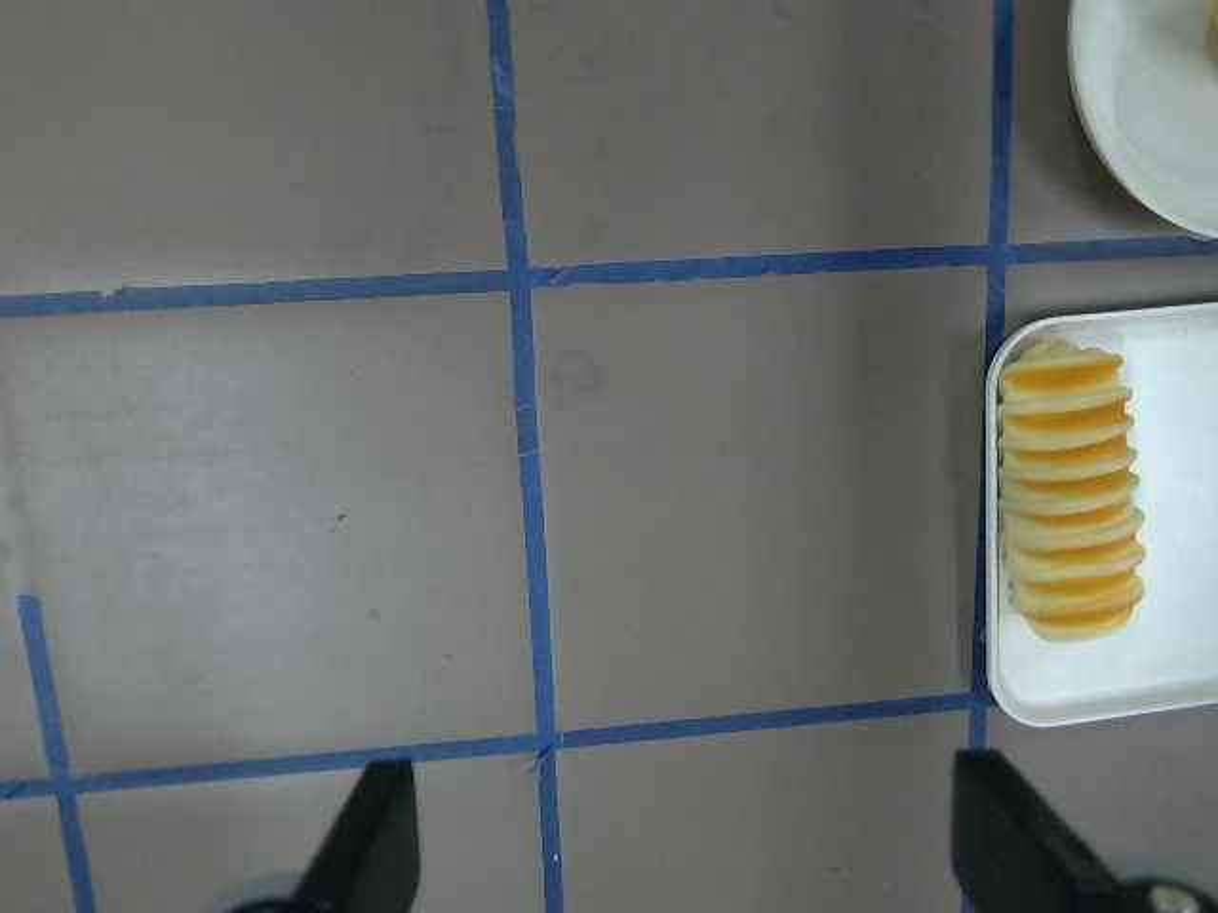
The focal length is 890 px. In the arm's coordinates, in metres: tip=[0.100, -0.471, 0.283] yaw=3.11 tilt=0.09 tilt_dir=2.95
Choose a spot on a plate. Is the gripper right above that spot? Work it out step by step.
Plate: at (1156, 664)
Going straight down, the gripper lands at: (585, 501)
Offset right in the image ≈ 0.318 m
Offset up in the image ≈ -0.106 m
Image right, in the arm's axes = (cos(yaw), sin(yaw)) = (cos(3.11), sin(3.11)) = (-1.000, 0.032)
Image up, in the arm's axes = (-sin(yaw), cos(yaw)) = (-0.032, -1.000)
Move = offset right × image right + offset up × image up = 0.318 × (-1.000, 0.032) + (-0.106) × (-0.032, -1.000) = (-0.315, 0.116) m
New position = tip + move = (0.100, -0.471) + (-0.315, 0.116) = (-0.215, -0.355) m
Distance to move = √((-0.315)² + 0.116²) = 0.336 m
Lined up (within 0.02 m)? 0.336 ≥ 0.02, so no
